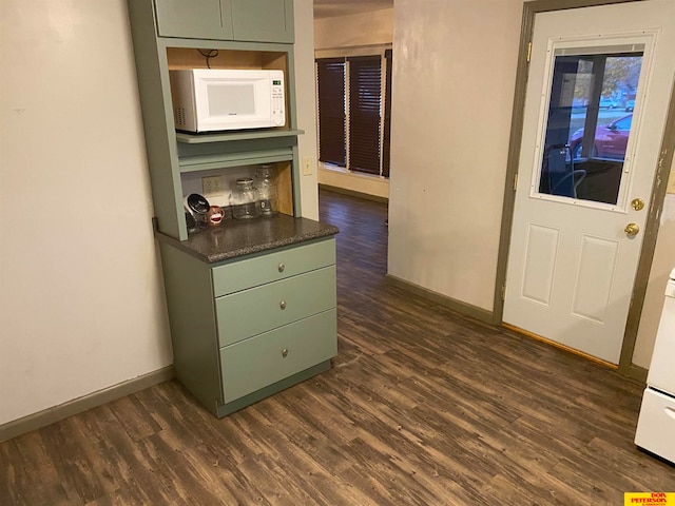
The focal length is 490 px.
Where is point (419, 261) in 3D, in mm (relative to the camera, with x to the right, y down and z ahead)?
(665, 73, 4023)

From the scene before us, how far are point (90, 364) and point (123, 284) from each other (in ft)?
1.50

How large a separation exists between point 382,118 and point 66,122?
535 cm

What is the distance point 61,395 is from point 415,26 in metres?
3.30

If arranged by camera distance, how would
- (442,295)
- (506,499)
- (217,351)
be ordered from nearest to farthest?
(506,499), (217,351), (442,295)

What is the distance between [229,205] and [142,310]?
763 millimetres

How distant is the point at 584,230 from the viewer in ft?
9.59

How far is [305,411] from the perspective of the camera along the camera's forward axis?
2633mm

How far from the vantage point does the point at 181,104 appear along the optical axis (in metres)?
2.38

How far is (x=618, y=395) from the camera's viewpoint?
272 cm

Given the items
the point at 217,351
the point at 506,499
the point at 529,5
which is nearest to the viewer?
the point at 506,499

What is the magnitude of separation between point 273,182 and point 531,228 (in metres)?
1.67

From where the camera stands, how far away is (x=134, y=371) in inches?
110

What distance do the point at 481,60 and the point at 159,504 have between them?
310 centimetres

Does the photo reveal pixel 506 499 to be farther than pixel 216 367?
No

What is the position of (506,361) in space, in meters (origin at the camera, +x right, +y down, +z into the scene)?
(1.06, 0.68, 3.10)

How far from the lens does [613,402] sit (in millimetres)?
2666

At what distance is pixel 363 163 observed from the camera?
304 inches

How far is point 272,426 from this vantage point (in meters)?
2.52

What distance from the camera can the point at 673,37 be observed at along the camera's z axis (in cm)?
241

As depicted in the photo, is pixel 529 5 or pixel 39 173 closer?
pixel 39 173

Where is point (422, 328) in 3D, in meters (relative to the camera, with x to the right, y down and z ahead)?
(0.61, 0.54, 3.55)

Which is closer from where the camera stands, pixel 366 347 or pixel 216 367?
pixel 216 367
